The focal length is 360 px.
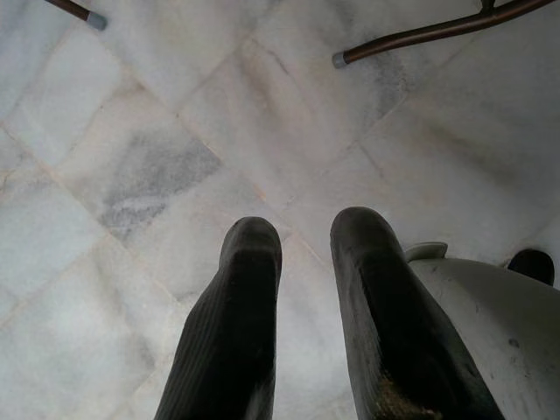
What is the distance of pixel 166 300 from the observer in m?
0.672

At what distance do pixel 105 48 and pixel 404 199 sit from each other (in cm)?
61.8

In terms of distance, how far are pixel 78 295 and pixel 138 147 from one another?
12.35 inches

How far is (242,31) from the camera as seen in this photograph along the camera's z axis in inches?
25.28

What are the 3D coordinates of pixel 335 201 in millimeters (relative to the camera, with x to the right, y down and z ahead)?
(95, -11, 637)

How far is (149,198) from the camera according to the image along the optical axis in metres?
0.668

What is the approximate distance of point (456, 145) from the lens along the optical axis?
60.5 centimetres

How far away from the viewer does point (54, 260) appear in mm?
695

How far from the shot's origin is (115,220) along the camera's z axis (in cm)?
67.8

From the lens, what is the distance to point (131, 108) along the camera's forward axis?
2.184 feet

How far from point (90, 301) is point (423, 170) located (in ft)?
2.196

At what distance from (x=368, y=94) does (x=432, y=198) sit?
21.1 cm

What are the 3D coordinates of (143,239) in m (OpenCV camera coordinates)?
(-0.264, 0.060, 0.675)

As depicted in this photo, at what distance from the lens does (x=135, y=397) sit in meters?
0.684

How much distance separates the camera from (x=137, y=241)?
676mm

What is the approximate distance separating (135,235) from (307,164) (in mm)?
352

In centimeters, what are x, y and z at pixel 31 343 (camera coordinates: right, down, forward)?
(-49.8, 27.1, 70.4)

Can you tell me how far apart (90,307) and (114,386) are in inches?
6.31
